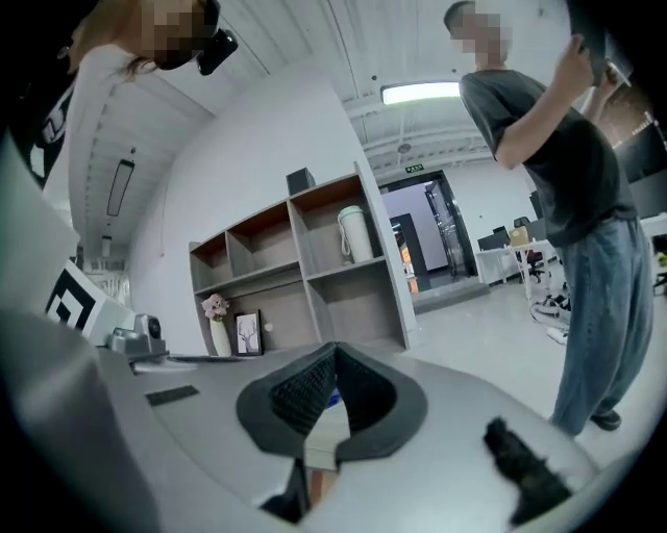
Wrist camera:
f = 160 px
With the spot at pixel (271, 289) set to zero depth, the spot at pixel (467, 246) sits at 2.00 m.
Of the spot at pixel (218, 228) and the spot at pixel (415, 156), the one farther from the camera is the spot at pixel (415, 156).
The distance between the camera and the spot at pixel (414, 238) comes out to 3.14 m.
